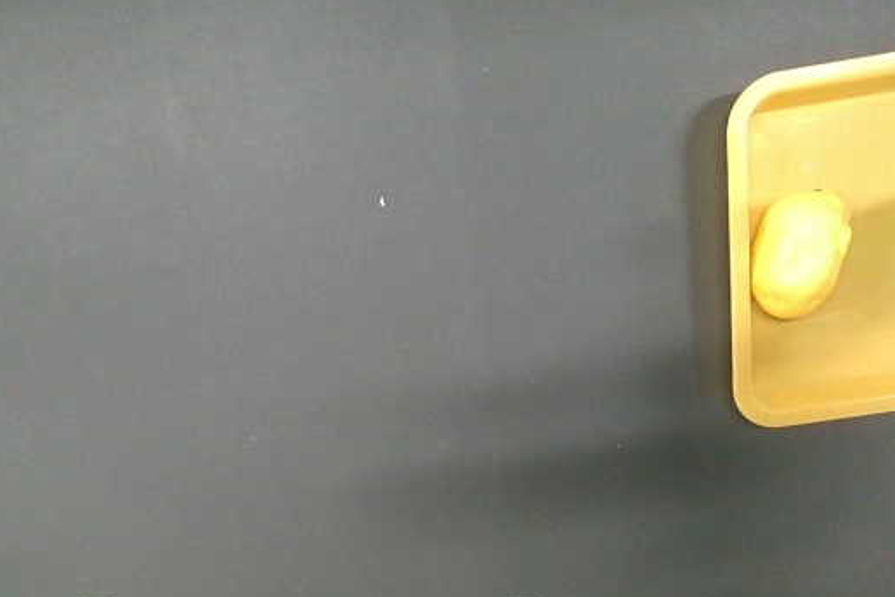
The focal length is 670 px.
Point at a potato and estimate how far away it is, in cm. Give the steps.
Pixel: (802, 236)
Edge pixels: (775, 316), (819, 192)
Size in pixels = √((819 − 775)² + (316 − 192)²) = 132 px
True size ≈ 9.2 cm
Depth = focal length × true size ÷ size in pixels = 670 × 9.2 ÷ 132 = 46.7 cm
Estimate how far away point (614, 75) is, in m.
0.49
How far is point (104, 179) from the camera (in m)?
0.52
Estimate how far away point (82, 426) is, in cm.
57.1
